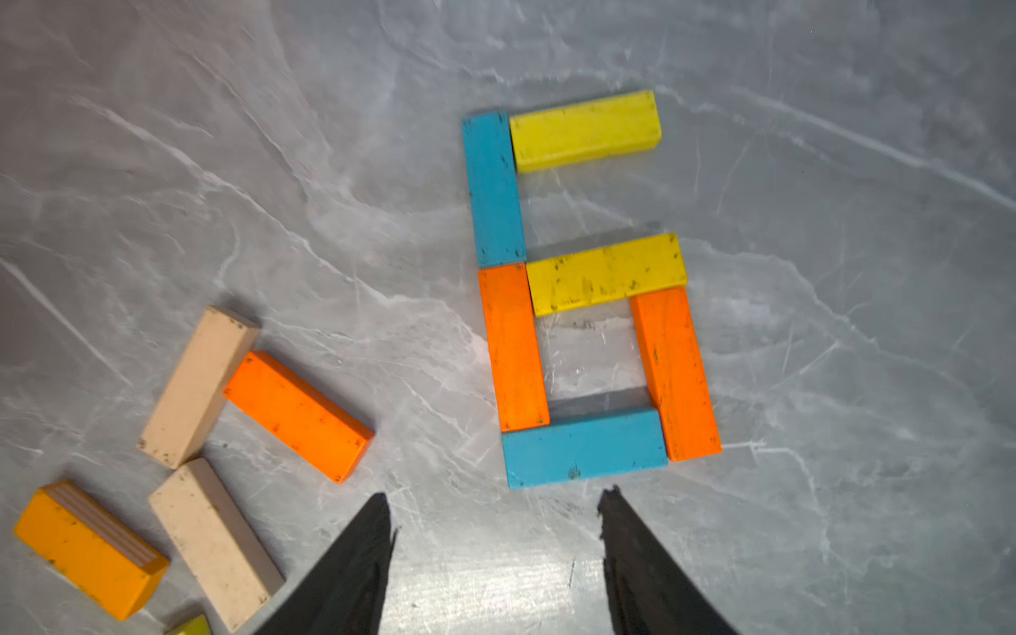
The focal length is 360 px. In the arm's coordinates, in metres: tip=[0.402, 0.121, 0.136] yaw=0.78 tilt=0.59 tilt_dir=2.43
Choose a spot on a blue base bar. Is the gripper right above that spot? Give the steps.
Blue base bar: pixel (582, 448)
Where the gripper would land: (509, 429)
Offset right in the image: about 0.042 m
Offset up in the image: about -0.010 m
Image right, in the arm's axes = (cos(yaw), sin(yaw)) = (cos(0.78), sin(0.78)) = (0.711, 0.703)
Image up, in the arm's axes = (-sin(yaw), cos(yaw)) = (-0.703, 0.711)
Move = offset right * image right + offset up * image up = 0.042 * (0.711, 0.703) + (-0.010) * (-0.703, 0.711) = (0.037, 0.022) m
Target = tip + move = (0.402, 0.121) + (0.037, 0.022) = (0.439, 0.143) m
Distance to move = sqrt(0.037^2 + 0.022^2) = 0.043 m
Lined up (within 0.02 m)? 0.043 >= 0.02, so no
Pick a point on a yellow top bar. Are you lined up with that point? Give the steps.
Yellow top bar: pixel (584, 128)
Where the gripper would land: (509, 429)
Offset right in the image: about 0.046 m
Offset up in the image: about 0.170 m
Image right, in the arm's axes = (cos(yaw), sin(yaw)) = (cos(0.78), sin(0.78)) = (0.711, 0.703)
Image up, in the arm's axes = (-sin(yaw), cos(yaw)) = (-0.703, 0.711)
Move = offset right * image right + offset up * image up = 0.046 * (0.711, 0.703) + 0.170 * (-0.703, 0.711) = (-0.087, 0.153) m
Target = tip + move = (0.402, 0.121) + (-0.087, 0.153) = (0.315, 0.274) m
Distance to move = sqrt((-0.087)^2 + 0.153^2) = 0.176 m
Lined up (within 0.02 m)? 0.176 >= 0.02, so no
